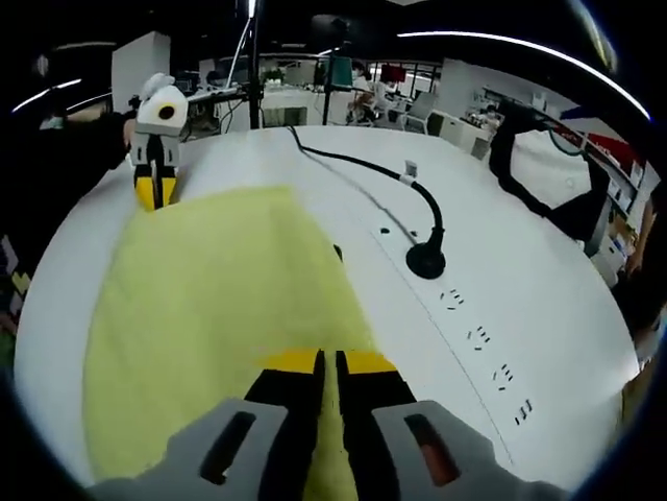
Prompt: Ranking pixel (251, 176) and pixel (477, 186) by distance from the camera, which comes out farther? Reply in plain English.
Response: Pixel (477, 186).

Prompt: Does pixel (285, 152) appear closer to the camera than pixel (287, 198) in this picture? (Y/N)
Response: N

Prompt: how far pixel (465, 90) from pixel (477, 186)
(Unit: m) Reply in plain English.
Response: The distance is about 5.79 m.

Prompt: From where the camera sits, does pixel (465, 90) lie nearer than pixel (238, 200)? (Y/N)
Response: N

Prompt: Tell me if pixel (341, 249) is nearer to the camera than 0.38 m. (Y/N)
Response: Y

